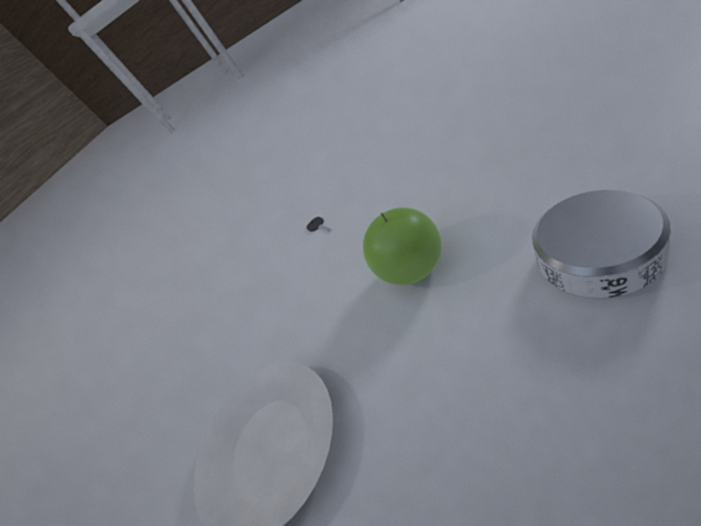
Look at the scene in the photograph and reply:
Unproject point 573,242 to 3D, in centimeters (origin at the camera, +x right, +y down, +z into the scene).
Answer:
(16.3, -1.5, 27.3)

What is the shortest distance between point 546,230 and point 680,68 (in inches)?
10.46

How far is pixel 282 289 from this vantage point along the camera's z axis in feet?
1.557

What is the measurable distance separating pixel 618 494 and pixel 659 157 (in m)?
0.279

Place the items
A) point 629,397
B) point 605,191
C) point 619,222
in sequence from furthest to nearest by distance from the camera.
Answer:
1. point 605,191
2. point 619,222
3. point 629,397

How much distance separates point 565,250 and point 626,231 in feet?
0.127

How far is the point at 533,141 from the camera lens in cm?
41.9

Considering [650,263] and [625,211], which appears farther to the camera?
[625,211]

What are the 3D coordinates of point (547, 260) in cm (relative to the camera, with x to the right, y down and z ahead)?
(14.6, -0.2, 27.7)

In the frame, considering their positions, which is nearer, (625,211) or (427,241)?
(625,211)

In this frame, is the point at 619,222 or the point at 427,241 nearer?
the point at 619,222

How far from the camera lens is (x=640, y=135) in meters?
0.350

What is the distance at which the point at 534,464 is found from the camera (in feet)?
0.751

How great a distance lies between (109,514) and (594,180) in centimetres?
57.5

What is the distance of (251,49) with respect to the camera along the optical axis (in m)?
2.057

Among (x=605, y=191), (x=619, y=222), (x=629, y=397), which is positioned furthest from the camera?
(x=605, y=191)

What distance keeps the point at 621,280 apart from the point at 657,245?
30mm

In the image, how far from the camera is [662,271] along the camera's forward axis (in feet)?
0.850

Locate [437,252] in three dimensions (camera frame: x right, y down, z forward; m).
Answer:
(0.080, -0.010, 0.340)

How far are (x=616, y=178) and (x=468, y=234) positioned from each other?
0.135 m

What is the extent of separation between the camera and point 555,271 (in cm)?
27.4

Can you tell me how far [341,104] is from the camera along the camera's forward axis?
31.44 inches

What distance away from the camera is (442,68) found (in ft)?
2.167
